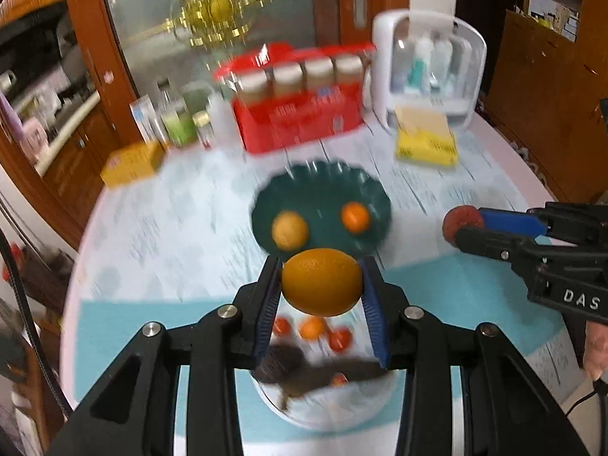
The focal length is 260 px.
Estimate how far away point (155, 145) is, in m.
0.58
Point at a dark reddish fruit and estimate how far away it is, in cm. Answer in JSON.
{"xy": [463, 216], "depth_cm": 15.7}
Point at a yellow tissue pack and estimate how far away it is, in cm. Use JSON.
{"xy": [426, 138], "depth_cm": 49.1}
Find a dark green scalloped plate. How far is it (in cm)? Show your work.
Pixel: (314, 189)
Endpoints: (251, 212), (390, 207)
Apparent size = sqrt((390 - 251)**2 + (212 - 207)**2) = 139 px
Physical size ~ 24.1 cm
Distance from the camera = focal length * physical size / apparent size = 260 * 24.1 / 139 = 45.1 cm
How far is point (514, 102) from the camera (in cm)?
153.4
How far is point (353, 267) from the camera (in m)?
0.11
